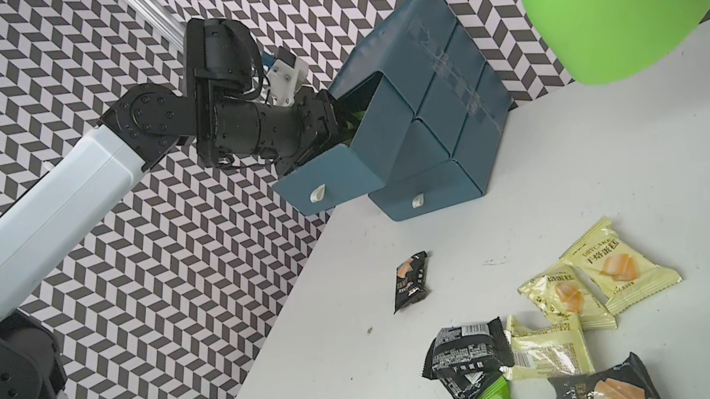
**Question:** Find the true width of the black cookie packet @ [469, 351]. (in mm) A rough figure will do.
**Answer:** about 78 mm

